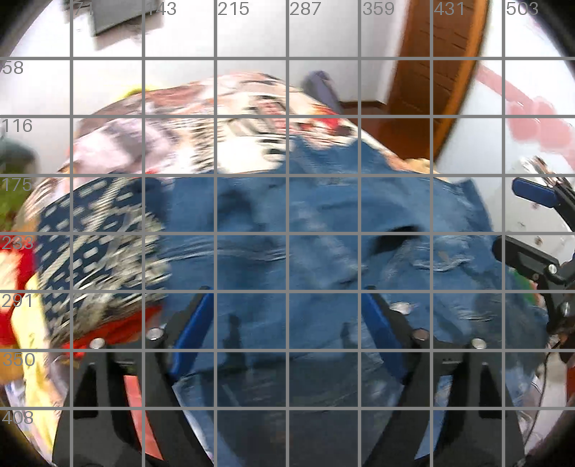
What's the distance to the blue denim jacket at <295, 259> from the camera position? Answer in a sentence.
It's 9.1 in away.
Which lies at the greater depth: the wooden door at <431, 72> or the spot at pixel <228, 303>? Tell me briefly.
The wooden door at <431, 72>, by depth.
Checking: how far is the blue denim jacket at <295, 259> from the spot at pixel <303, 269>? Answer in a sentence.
They're about 0.6 in apart.
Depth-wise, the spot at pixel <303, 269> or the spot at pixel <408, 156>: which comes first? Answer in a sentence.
The spot at pixel <303, 269> sits closer.
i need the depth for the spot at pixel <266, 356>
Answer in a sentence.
The depth is 6.5 in.
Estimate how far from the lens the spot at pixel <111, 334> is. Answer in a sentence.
I'd estimate 7.9 in.
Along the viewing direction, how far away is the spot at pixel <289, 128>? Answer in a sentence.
It's about 19.5 in away.
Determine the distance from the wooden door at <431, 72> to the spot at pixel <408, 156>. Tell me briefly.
roughly 33.7 in
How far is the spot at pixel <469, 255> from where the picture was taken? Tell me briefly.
10.0 in or so.
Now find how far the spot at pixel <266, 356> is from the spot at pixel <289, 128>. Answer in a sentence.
I'd say 19.2 in.
